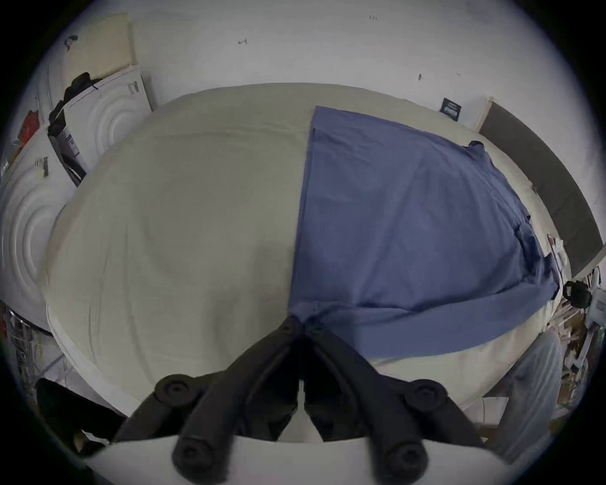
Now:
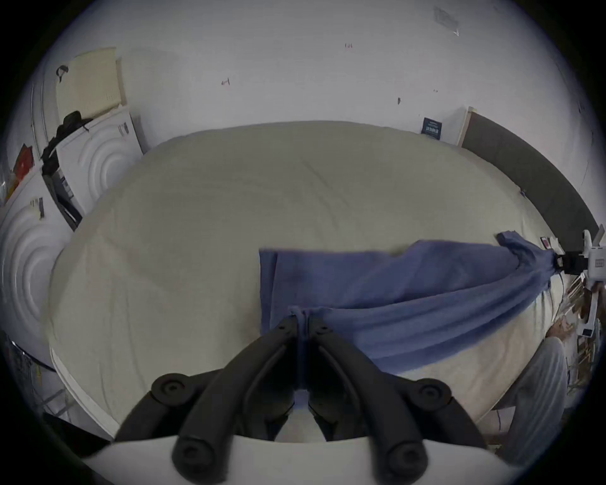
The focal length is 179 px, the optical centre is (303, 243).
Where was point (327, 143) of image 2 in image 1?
[343, 103]
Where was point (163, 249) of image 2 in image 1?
[170, 181]
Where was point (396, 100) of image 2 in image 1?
[417, 76]
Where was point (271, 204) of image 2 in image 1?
[284, 143]
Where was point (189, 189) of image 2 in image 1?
[200, 132]
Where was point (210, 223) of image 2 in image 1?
[220, 157]
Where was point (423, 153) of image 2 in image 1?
[439, 127]
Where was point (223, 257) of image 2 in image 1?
[231, 184]
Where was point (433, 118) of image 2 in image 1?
[452, 100]
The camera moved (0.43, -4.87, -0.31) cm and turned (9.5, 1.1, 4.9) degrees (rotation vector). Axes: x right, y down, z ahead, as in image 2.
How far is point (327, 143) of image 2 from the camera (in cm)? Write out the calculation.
In image 1: (343, 103)
Lens distortion: too large to triangulate
Depth ≈ 49.8 cm
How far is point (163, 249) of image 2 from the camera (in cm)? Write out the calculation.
In image 1: (170, 181)
Lens distortion: too large to triangulate
Depth ≈ 22.0 cm
